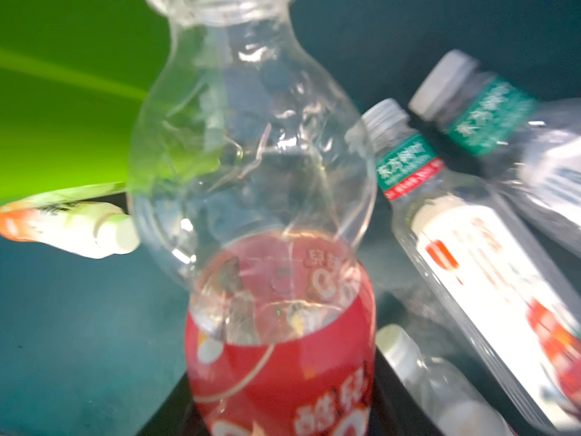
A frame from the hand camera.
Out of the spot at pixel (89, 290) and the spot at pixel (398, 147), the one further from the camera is the spot at pixel (89, 290).
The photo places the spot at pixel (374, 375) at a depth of 7 centimetres.
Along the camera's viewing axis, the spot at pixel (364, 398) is 7 centimetres out.
